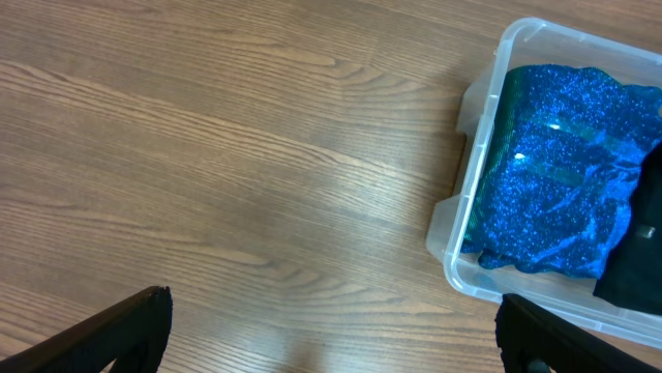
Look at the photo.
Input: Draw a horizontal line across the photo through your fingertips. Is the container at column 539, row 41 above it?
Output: Yes.
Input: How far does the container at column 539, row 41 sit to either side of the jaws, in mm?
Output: Roughly 209mm right for the container.
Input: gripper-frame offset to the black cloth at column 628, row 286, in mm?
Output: You'd move 306mm right, 171mm down and 194mm forward.
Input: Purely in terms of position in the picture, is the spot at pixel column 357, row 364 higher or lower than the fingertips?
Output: In the picture, the spot at pixel column 357, row 364 appears lower than the fingertips.
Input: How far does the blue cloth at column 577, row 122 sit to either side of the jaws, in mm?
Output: Roughly 238mm right for the blue cloth at column 577, row 122.
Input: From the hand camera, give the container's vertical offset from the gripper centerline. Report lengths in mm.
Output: 56mm up.
